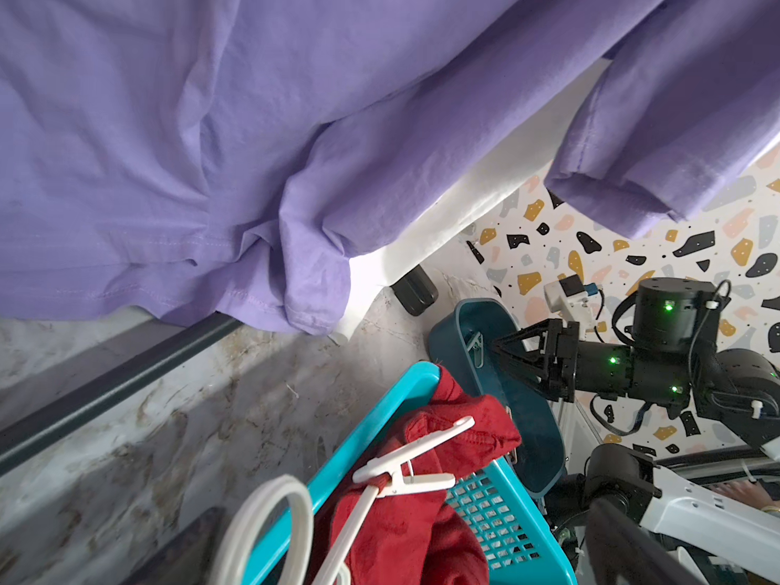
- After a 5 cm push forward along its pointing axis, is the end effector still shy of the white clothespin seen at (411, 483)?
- yep
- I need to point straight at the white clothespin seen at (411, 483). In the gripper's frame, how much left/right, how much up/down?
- 0.1 cm right and 11.9 cm down
